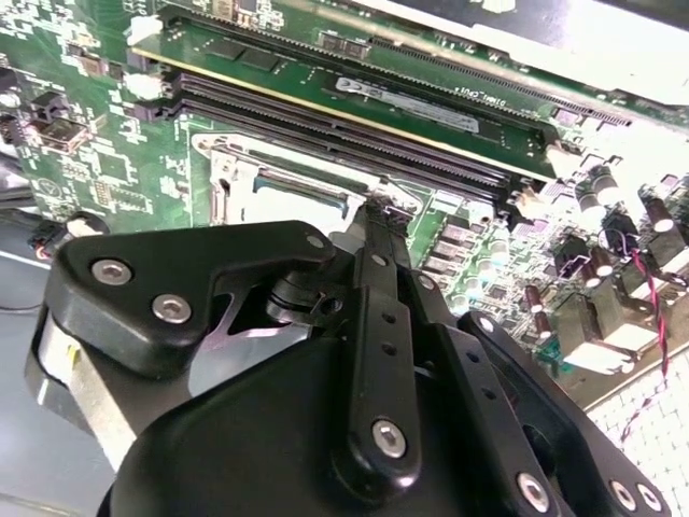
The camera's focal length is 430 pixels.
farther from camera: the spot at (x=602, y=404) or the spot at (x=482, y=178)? The spot at (x=602, y=404)
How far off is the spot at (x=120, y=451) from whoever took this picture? 6.5 centimetres
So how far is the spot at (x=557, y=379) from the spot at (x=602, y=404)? 3.6 centimetres
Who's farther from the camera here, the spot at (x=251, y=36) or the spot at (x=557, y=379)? The spot at (x=557, y=379)
